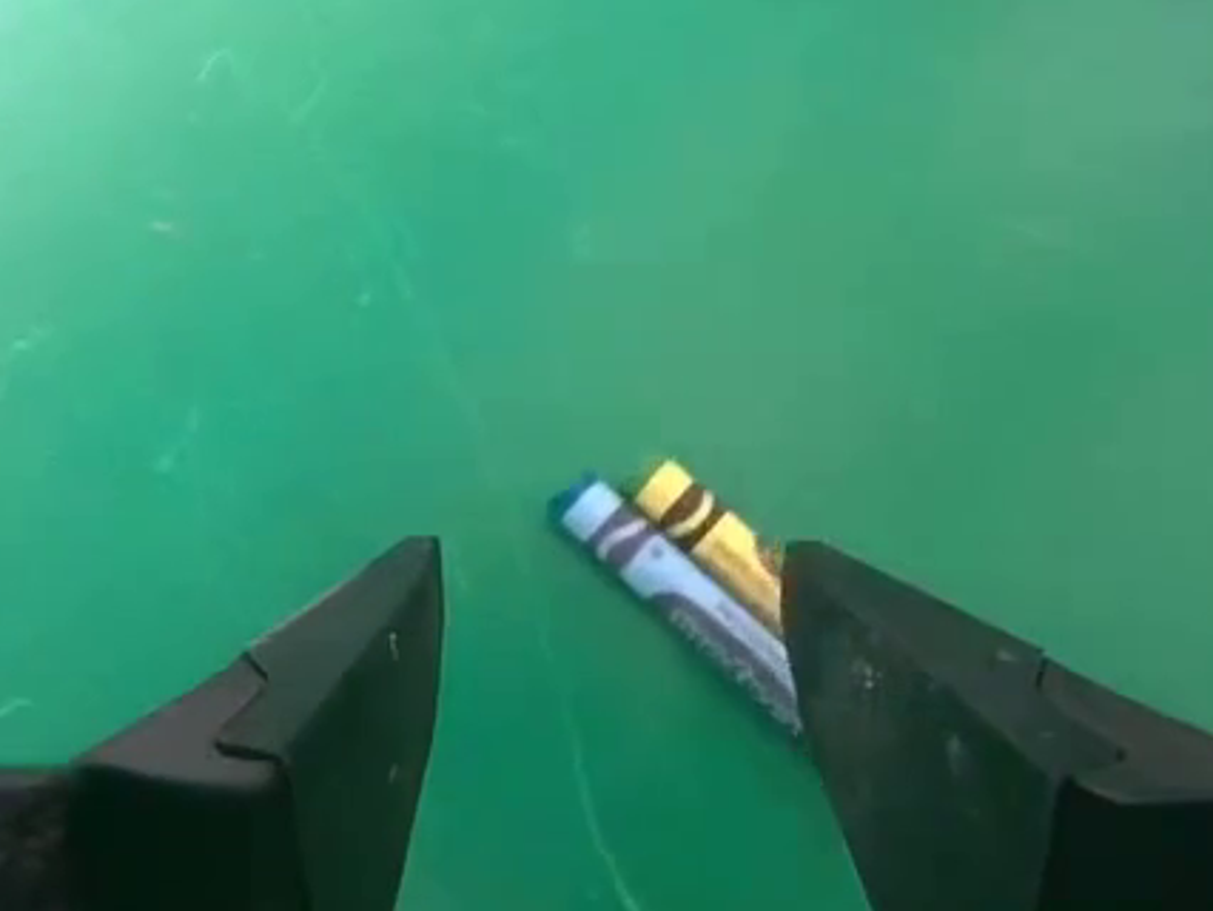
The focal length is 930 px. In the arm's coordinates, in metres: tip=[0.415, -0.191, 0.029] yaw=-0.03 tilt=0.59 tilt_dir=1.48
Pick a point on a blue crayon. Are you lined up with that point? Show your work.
Blue crayon: pixel (590, 511)
Where the gripper would land: (593, 593)
Error right in the picture ≈ -0.001 m
Error up in the picture ≈ 0.012 m
Picture right, in the arm's axes = (cos(yaw), sin(yaw)) = (cos(-0.03), sin(-0.03)) = (1.000, -0.030)
Picture up, in the arm's axes = (-sin(yaw), cos(yaw)) = (0.030, 1.000)
Move = error right × picture right + error up × picture up = -0.001 × (1.000, -0.030) + 0.012 × (0.030, 1.000) = (-0.001, 0.012) m
New position = tip + move = (0.415, -0.191) + (-0.001, 0.012) = (0.414, -0.179) m
Length of the move = √((-0.001)² + 0.012²) = 0.012 m
Lined up (within 0.02 m)? 0.012 < 0.02, so yes
